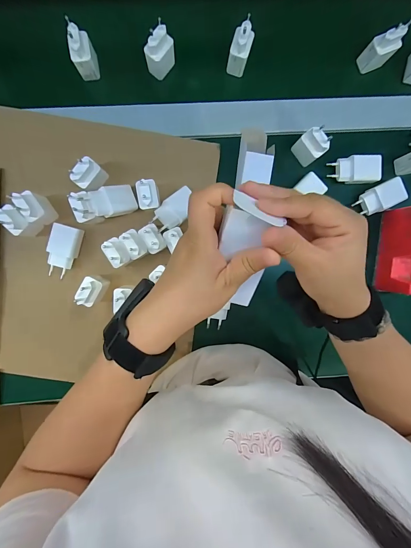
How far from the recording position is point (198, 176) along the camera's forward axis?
1.601ft

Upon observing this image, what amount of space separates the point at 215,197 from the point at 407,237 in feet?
1.19

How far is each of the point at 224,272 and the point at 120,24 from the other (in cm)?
77.3

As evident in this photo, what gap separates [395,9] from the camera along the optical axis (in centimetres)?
81.7

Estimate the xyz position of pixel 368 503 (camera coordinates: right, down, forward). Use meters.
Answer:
(0.085, 0.119, 0.145)

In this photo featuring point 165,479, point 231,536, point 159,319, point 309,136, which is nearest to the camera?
point 231,536

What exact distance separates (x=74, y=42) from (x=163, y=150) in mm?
173

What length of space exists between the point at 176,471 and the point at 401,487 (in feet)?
0.40

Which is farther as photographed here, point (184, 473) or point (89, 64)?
point (89, 64)

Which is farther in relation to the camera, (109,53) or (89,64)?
(109,53)

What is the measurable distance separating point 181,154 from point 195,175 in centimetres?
4.1

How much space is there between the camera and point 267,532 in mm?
137

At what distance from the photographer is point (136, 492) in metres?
0.15

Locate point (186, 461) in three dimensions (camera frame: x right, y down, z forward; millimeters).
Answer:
(-11, 112, 168)

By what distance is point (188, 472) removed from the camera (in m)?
0.16

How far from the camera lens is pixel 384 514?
5.49 inches

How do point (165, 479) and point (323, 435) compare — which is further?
point (323, 435)

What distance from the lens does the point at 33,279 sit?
42.9 centimetres

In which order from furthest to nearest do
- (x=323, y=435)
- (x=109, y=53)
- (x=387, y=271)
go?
(x=109, y=53)
(x=387, y=271)
(x=323, y=435)

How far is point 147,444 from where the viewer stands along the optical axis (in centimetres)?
18.1

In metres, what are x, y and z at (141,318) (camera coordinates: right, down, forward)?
(-0.053, 0.037, 0.233)

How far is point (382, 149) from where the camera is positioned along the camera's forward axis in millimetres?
465

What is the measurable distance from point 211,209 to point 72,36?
354 mm
